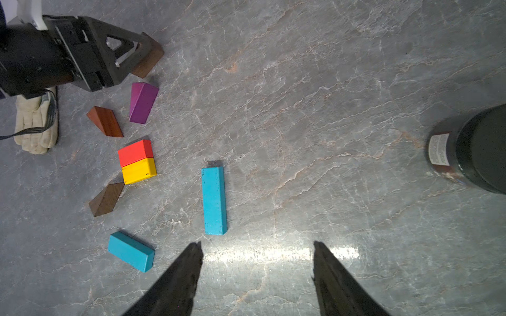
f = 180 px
To line up with the upright teal bar, the gripper must shift left.
Projected onto the approach axis, the distance from the fingertips to the upright teal bar comes to 0.137 m.
